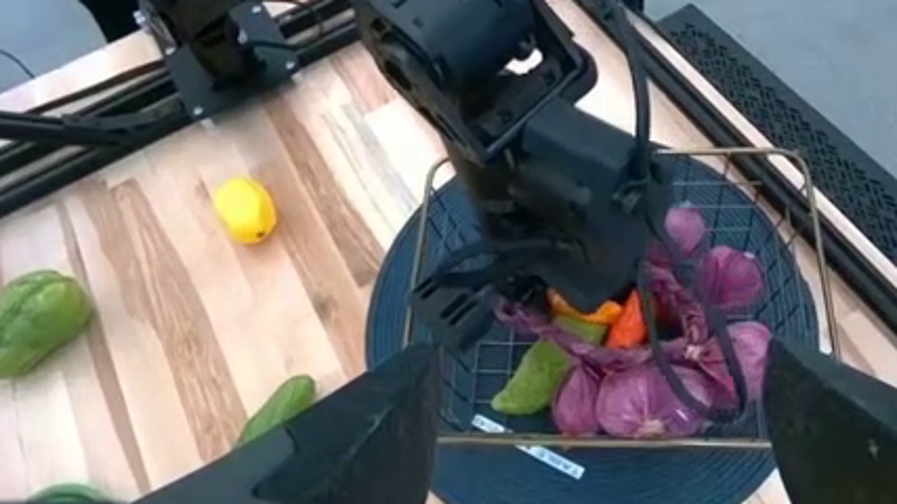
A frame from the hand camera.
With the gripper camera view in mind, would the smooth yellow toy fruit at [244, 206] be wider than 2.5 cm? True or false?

True

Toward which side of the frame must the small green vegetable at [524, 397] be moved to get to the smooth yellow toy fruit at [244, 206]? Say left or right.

Left

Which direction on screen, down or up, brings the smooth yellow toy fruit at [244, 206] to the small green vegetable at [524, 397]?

Down

